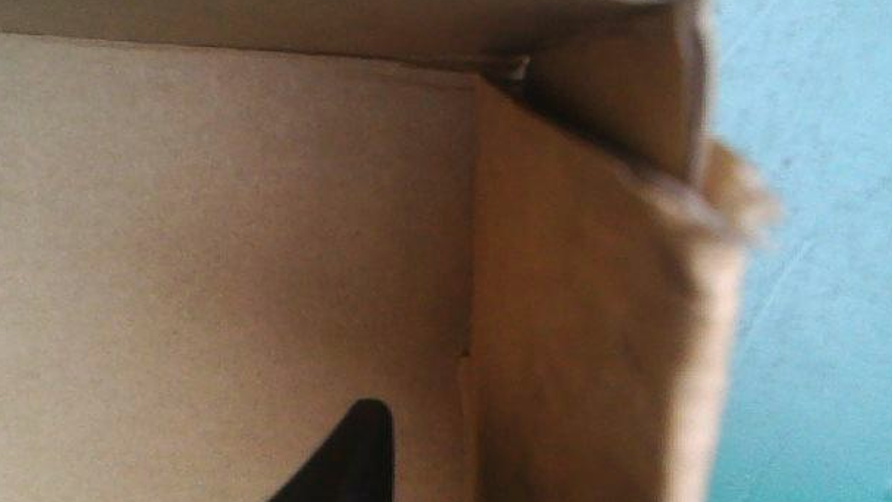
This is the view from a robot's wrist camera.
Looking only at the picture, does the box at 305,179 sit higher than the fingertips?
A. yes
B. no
A
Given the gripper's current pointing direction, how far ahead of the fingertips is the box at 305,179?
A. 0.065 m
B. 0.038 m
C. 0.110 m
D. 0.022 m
B
